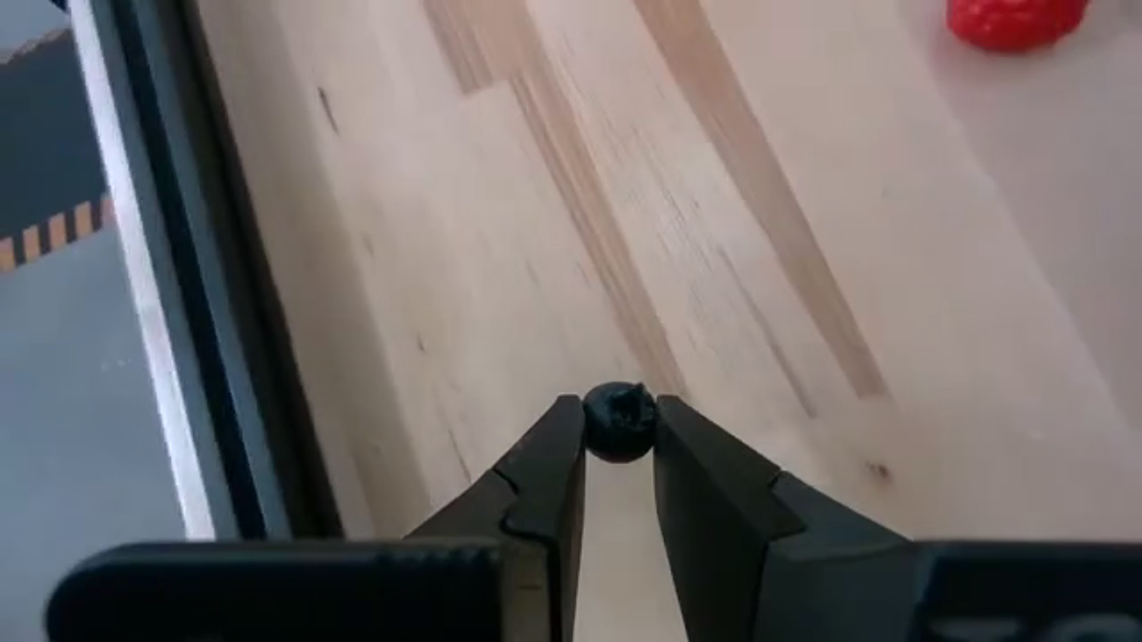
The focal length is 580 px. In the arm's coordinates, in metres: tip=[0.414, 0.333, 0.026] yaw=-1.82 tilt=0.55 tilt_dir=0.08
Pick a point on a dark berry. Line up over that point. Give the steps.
Dark berry: at (620, 419)
Going straight down, the gripper lands at: (628, 426)
Gap right in the image: about 0.000 m
Gap up in the image: about 0.001 m
Image right, in the arm's axes = (cos(yaw), sin(yaw)) = (cos(-1.82), sin(-1.82)) = (-0.247, -0.969)
Image up, in the arm's axes = (-sin(yaw), cos(yaw)) = (0.969, -0.247)
Move = gap right * image right + gap up * image up = 0.000 * (-0.247, -0.969) + 0.001 * (0.969, -0.247) = (0.001, 0.000) m
New position = tip + move = (0.414, 0.333) + (0.001, 0.000) = (0.415, 0.333) m
Length of the move = sqrt(0.001^2 + 0.000^2) = 0.001 m
Lined up before moving (within 0.02 m)? 0.001 < 0.02, so yes
